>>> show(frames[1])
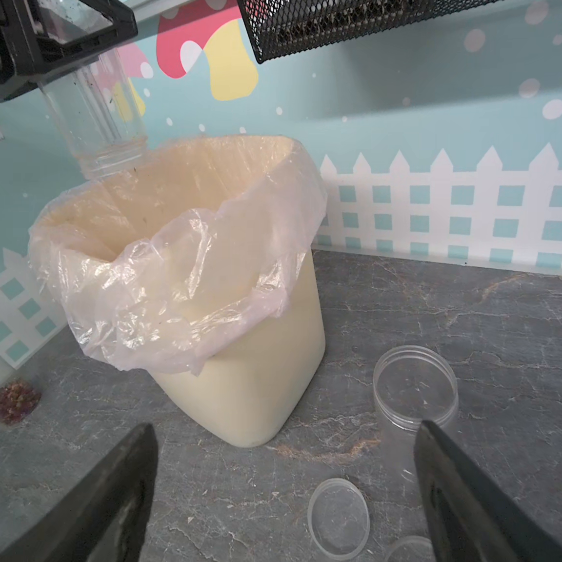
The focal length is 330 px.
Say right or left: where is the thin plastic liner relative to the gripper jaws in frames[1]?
left

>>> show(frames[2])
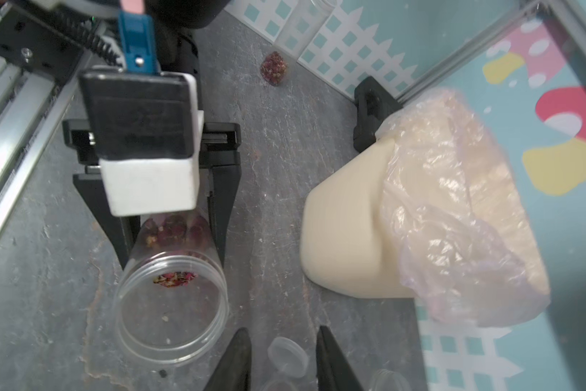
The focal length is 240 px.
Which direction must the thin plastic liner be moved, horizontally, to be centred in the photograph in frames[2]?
left

